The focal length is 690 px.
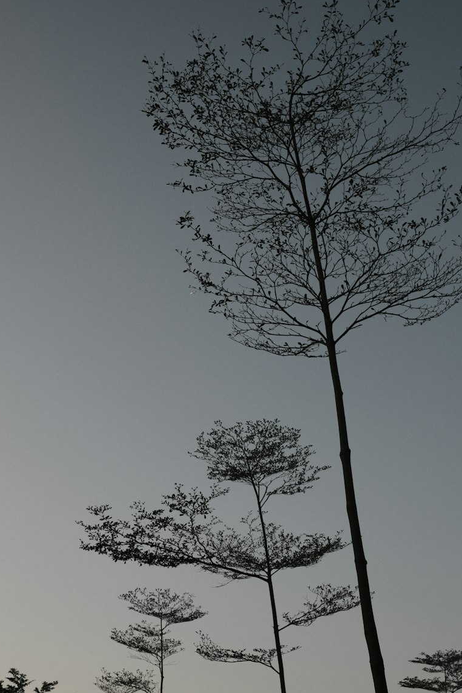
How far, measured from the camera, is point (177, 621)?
2287 cm

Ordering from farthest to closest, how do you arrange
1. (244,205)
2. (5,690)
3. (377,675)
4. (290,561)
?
(5,690), (290,561), (244,205), (377,675)

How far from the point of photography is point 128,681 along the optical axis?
23815 mm

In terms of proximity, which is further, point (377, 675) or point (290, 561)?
point (290, 561)

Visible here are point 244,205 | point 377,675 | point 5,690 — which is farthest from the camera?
point 5,690

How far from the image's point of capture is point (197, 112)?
7.01 metres

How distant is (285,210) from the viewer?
7072mm

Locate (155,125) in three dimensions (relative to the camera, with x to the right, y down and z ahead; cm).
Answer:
(-74, -219, 701)

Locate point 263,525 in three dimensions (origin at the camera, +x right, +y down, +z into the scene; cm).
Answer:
(75, 418, 1607)

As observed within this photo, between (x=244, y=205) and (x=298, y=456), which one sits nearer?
(x=244, y=205)

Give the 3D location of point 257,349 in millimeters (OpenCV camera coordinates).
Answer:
(271, 31, 7028)

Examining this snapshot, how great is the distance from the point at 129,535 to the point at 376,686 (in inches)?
204

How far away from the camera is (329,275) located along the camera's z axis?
269 inches

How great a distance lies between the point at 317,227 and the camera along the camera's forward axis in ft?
22.8

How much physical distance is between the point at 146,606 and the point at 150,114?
63.6ft

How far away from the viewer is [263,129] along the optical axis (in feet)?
23.3

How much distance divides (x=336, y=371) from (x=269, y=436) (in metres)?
10.4

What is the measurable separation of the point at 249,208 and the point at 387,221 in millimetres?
1390

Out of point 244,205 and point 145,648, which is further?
point 145,648

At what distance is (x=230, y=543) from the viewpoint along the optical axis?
15.0 metres

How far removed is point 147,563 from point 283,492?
737cm

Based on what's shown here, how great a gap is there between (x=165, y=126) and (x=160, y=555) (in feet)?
18.9

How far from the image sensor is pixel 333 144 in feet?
23.2
